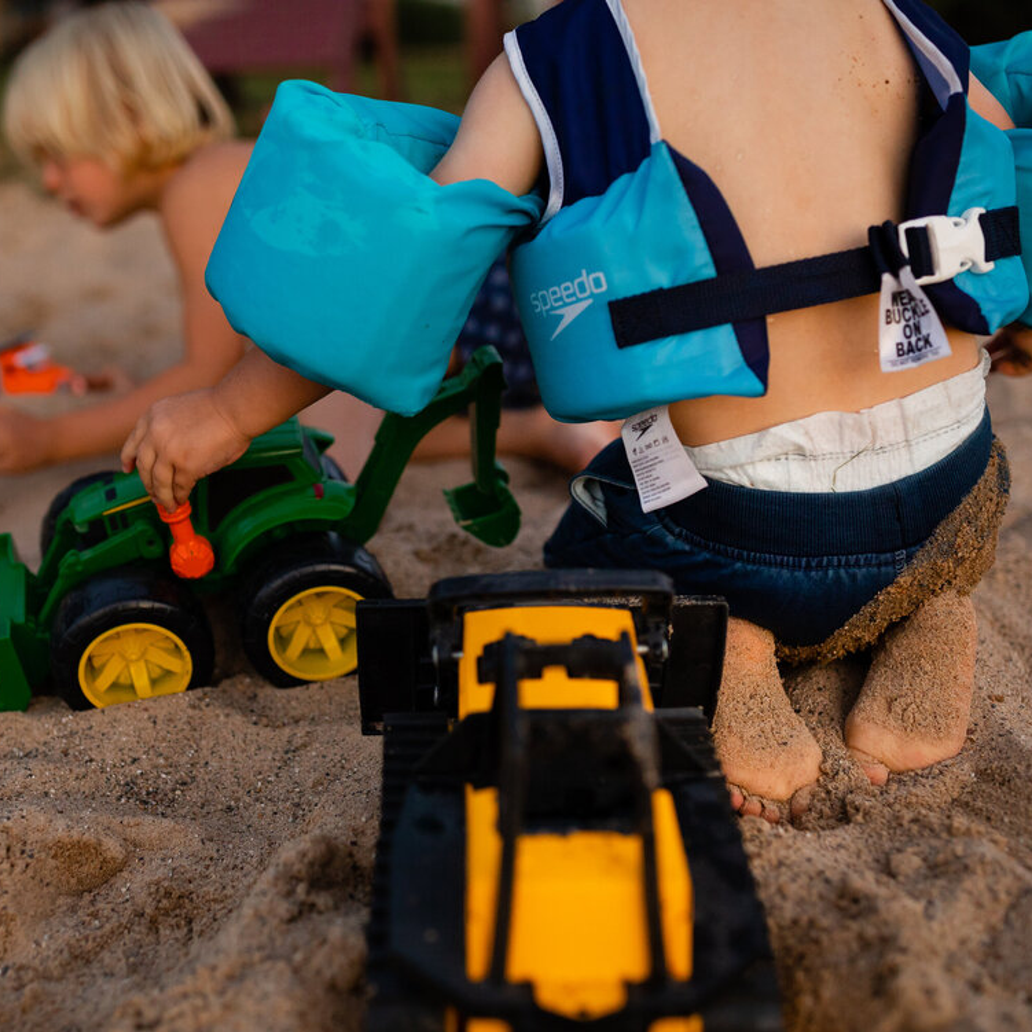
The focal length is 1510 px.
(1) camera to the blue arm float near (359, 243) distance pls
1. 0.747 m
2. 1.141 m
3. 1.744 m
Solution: 1
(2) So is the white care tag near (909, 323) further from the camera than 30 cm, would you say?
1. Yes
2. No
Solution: 1
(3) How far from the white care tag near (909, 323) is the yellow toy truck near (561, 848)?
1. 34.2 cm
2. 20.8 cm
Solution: 1
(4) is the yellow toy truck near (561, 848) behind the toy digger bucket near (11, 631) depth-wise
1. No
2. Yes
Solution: 1
